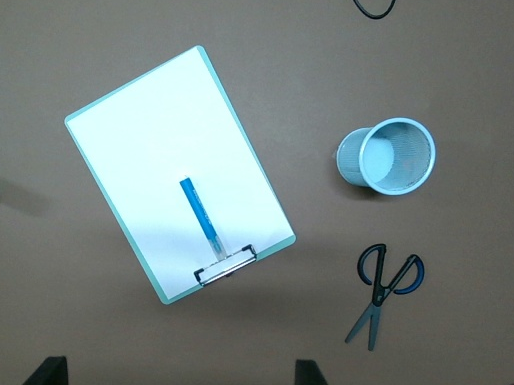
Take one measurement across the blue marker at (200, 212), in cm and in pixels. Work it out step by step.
Real size ≈ 12.9 cm
Opposite edges: (184, 179), (223, 259)
Size in the image = sqrt((223 - 184)^2 + (259 - 179)^2) = 89 px
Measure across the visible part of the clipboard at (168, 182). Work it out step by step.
Real size ≈ 22.1 cm
Opposite edges: (113, 210), (249, 142)
Size in the image = sqrt((249 - 113)^2 + (210 - 142)^2) = 152 px
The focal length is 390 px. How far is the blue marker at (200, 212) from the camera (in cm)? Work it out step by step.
Depth = focal length * real size / size in the image = 390 * 12.9 / 89 = 56.5 cm
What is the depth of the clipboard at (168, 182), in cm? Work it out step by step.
Depth = focal length * real size / size in the image = 390 * 22.1 / 152 = 56.7 cm
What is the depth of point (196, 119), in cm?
54.5
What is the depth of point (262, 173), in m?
0.553
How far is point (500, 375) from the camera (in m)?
0.587
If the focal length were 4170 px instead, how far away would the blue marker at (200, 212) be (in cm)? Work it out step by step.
Depth = focal length * real size / size in the image = 4170 * 12.9 / 89 = 604.4 cm
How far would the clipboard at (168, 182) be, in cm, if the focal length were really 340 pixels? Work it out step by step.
Depth = focal length * real size / size in the image = 340 * 22.1 / 152 = 49.4 cm
